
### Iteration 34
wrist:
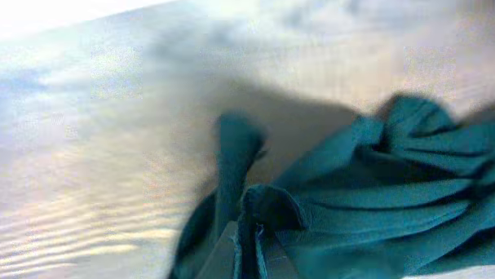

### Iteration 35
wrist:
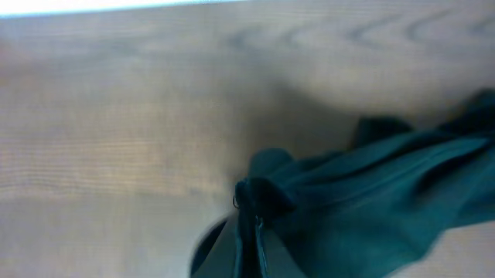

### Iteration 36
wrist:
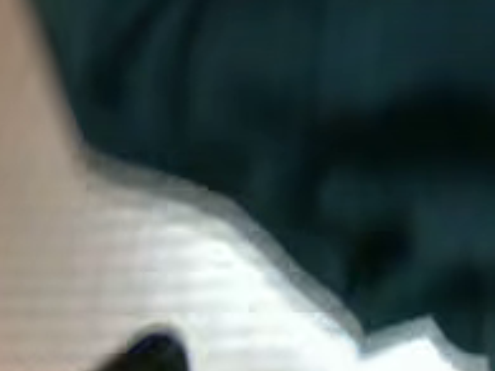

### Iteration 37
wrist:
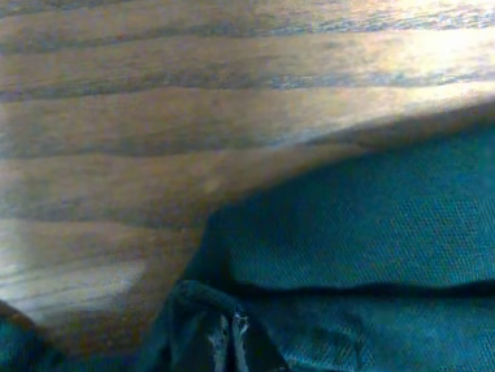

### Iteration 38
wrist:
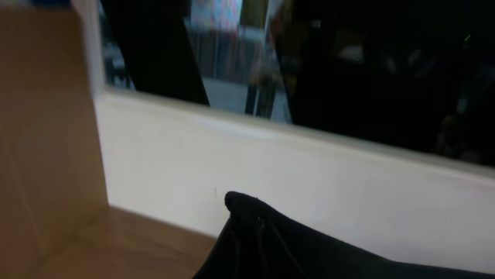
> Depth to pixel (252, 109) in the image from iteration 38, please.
around 62.6 centimetres
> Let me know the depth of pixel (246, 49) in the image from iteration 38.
around 56.7 centimetres
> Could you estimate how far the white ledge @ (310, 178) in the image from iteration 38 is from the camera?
around 61.2 centimetres
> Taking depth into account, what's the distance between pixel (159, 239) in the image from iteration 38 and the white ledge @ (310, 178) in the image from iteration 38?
around 46.2 centimetres
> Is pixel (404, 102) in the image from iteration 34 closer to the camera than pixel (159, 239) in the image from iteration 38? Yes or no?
yes
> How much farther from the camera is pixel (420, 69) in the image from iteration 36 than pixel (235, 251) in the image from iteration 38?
13.8 centimetres
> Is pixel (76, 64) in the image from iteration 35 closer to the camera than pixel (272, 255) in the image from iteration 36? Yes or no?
no
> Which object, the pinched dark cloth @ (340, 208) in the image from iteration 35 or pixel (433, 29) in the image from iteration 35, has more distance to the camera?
pixel (433, 29) in the image from iteration 35
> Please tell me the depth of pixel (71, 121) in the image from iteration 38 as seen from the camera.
around 59.9 centimetres
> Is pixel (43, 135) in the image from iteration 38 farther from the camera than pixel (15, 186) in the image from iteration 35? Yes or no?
yes
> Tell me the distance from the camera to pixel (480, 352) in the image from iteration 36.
around 22.6 centimetres
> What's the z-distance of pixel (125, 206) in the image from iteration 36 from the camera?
around 24.0 centimetres
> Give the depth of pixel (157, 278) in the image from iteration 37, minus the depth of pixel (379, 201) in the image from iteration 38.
-47.9 centimetres
